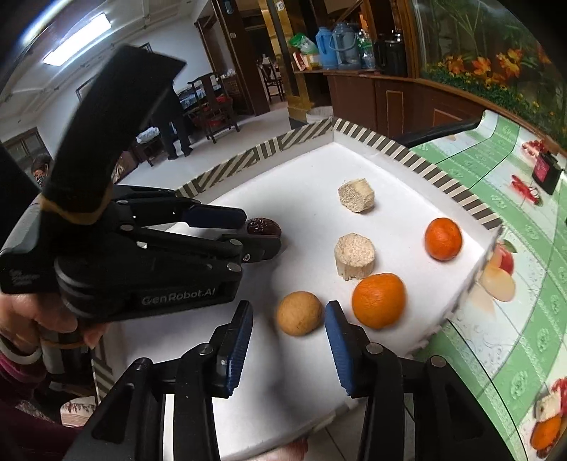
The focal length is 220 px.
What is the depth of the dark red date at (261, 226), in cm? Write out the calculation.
Actual size: about 2.8 cm
Edges: (247, 225), (280, 228)
Size in pixels = sqrt((280 - 247)^2 + (228 - 225)^2) = 33 px
Depth = focal length * actual size / size in pixels = 220 * 2.8 / 33 = 18.7 cm
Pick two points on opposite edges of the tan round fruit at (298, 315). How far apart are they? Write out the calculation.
Actual size: about 2.8 cm
Edges: (297, 337), (300, 290)
Size in pixels = sqrt((300 - 297)^2 + (337 - 290)^2) = 47 px
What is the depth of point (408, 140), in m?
0.246
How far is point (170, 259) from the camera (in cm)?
8.1
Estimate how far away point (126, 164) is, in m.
2.950
